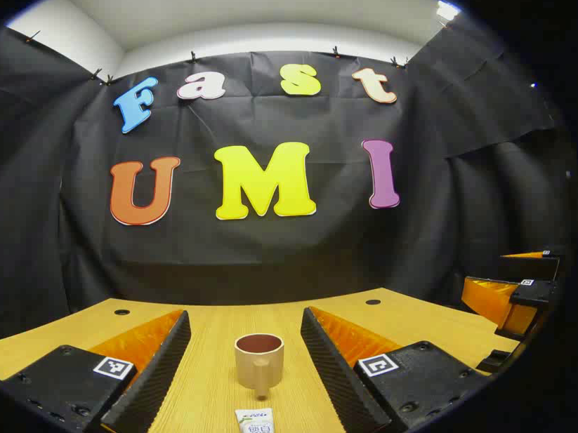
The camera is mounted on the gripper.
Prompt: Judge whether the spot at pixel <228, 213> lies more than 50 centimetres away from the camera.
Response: Yes

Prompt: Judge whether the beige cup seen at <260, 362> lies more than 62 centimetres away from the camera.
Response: No

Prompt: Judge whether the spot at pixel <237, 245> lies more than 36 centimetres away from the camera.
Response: Yes

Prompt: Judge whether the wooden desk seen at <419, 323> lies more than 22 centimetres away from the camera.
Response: Yes

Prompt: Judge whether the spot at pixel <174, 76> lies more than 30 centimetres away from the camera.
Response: Yes

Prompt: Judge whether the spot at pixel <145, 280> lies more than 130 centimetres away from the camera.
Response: No

